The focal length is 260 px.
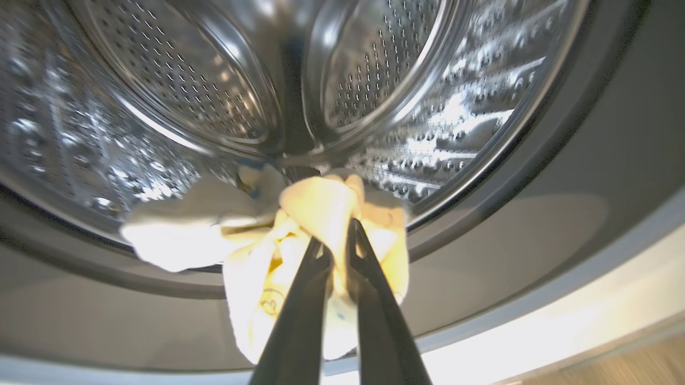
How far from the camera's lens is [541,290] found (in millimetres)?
105

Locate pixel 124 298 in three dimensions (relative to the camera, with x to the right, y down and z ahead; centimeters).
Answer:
(-14.2, 7.3, 16.6)

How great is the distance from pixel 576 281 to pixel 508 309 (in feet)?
0.101

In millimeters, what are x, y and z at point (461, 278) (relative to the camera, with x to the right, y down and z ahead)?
(64, 48, 137)

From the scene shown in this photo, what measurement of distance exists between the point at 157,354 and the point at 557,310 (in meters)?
0.235

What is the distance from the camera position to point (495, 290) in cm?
12.0

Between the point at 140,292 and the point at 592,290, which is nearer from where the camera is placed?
the point at 592,290

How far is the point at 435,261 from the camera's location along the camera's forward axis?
0.155 m

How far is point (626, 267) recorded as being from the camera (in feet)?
0.343

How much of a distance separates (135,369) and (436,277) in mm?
182

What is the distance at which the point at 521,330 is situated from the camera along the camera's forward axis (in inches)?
6.14

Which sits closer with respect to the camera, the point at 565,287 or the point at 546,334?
the point at 565,287

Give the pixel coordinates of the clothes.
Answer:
(321, 213)

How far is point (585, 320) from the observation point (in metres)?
0.144

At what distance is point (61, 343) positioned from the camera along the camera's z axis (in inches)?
5.11

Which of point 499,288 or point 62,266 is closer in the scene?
point 499,288

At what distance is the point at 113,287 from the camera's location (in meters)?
0.166

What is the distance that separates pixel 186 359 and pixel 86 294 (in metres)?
0.073
